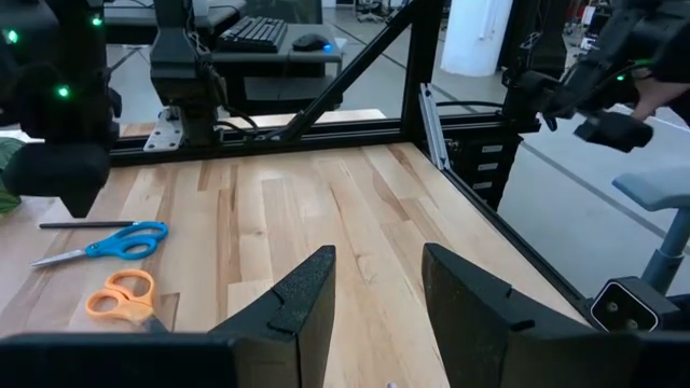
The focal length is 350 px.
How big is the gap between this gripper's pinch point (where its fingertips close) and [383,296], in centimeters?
23.8

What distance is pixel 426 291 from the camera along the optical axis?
0.331 feet

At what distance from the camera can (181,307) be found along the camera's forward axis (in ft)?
1.033

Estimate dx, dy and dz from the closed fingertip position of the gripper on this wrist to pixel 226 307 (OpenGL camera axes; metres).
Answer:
(-0.121, -0.082, -0.207)

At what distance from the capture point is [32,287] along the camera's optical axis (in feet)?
1.074

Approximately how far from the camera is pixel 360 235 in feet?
1.345

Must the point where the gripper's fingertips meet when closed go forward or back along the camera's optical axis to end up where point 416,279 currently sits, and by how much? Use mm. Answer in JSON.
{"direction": "forward", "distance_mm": 245}

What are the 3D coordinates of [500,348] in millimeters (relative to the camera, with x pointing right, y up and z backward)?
(27, -27, -62)

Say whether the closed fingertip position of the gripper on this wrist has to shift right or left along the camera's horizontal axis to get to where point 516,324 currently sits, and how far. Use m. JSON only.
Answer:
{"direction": "right", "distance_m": 0.019}

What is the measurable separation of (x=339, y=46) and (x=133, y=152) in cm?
71.4

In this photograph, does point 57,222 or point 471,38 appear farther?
point 471,38

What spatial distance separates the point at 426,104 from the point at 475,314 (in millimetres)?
553

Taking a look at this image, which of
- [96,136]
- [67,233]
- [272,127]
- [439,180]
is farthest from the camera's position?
[272,127]

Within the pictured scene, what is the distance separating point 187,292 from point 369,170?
0.312 m

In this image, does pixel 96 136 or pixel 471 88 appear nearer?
pixel 96 136

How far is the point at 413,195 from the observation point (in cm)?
48.7

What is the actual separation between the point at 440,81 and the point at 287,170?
3569 mm

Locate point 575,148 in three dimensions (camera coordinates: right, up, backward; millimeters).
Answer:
(1729, 374, -2636)

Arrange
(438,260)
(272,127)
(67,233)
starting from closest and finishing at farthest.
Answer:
(438,260) < (67,233) < (272,127)

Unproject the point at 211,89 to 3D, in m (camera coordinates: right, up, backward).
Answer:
(-0.195, 0.154, -0.497)

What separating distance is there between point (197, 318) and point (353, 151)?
0.371 m

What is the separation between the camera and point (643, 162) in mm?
2482

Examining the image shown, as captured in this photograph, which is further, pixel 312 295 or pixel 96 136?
pixel 96 136

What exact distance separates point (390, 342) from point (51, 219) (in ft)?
1.380

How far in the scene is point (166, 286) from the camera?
33.5 cm

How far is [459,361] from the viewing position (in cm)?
7.9

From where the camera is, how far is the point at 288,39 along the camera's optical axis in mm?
1049
